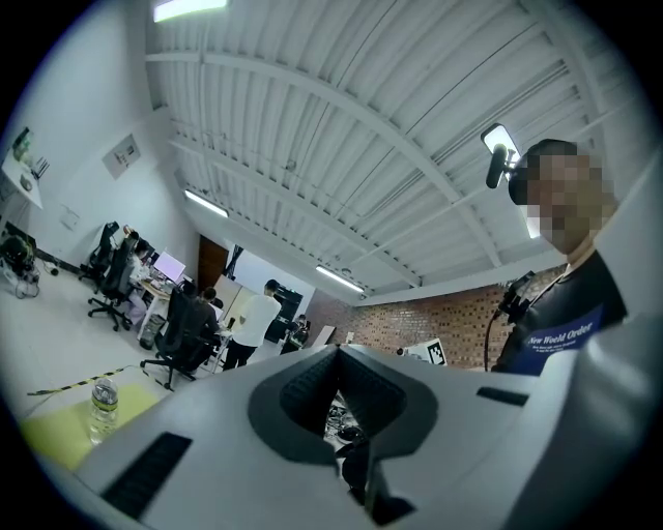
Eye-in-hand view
Operator: which of the spot at (400, 223) and the spot at (390, 238) does the camera see from farther away
Robot: spot at (390, 238)
Operator: Nearer to camera: the spot at (266, 187), or the spot at (308, 269)?
Robot: spot at (266, 187)
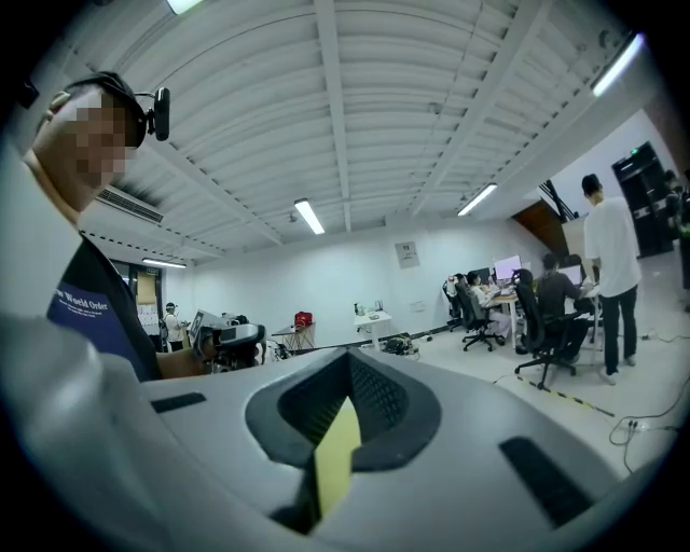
Operator: which of the spot at (248, 328) and the spot at (396, 206) does the camera see from farther away
Robot: spot at (396, 206)
Operator: Nearer to camera: the spot at (238, 367), or the spot at (313, 141)?
Robot: spot at (238, 367)
